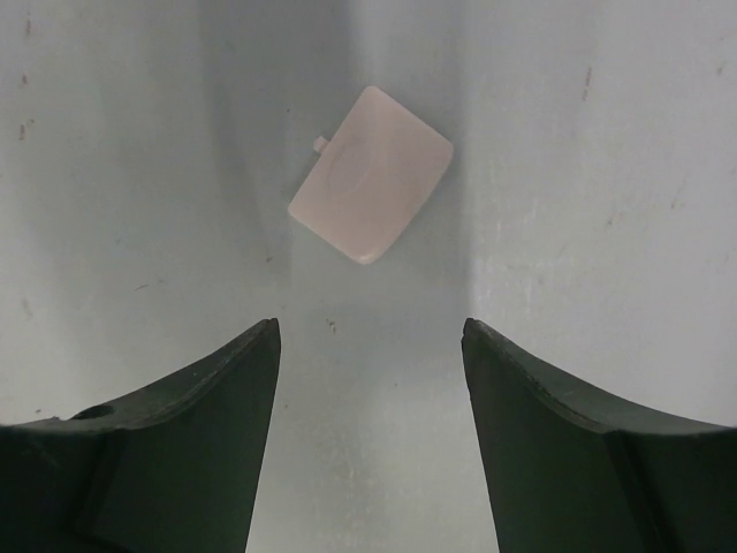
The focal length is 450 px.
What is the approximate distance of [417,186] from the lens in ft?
0.489

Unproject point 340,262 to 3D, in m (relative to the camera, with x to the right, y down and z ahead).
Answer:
(-0.012, -0.006, 0.160)

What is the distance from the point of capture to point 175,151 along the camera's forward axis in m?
0.147

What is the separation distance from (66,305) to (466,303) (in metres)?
0.149

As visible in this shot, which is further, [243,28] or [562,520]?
[243,28]

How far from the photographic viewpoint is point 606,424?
0.066 m

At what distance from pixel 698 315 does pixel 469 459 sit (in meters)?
0.105

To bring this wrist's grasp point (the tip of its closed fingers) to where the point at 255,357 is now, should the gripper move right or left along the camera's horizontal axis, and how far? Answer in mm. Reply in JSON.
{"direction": "left", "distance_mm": 31}

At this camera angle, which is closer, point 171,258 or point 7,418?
point 171,258

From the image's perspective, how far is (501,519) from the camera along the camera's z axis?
0.107m

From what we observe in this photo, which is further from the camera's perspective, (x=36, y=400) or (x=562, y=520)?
(x=36, y=400)

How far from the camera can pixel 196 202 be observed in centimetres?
15.3

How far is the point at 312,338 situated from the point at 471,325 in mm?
62

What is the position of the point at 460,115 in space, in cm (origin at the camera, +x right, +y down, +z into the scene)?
(2.7, -5.2, 14.2)

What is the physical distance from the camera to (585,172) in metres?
0.148

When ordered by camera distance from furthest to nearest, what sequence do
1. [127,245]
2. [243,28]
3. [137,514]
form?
[127,245] → [243,28] → [137,514]

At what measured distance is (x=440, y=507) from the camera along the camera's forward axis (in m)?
0.201

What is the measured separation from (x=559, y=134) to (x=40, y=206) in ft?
0.579

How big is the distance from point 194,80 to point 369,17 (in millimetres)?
57

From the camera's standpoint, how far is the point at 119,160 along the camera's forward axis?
14.8 centimetres

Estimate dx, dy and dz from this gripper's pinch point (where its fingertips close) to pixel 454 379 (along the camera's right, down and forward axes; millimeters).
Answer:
(33, 22, 27)

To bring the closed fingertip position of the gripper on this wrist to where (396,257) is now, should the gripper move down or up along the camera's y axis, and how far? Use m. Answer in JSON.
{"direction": "up", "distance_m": 0.025}

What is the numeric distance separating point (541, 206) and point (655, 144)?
0.133ft

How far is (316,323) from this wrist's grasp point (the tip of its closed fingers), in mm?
28

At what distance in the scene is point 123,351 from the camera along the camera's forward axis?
17.4cm

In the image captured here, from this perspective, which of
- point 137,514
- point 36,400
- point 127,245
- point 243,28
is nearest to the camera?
point 137,514

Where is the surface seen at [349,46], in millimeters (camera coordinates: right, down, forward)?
(-7, -71, 136)
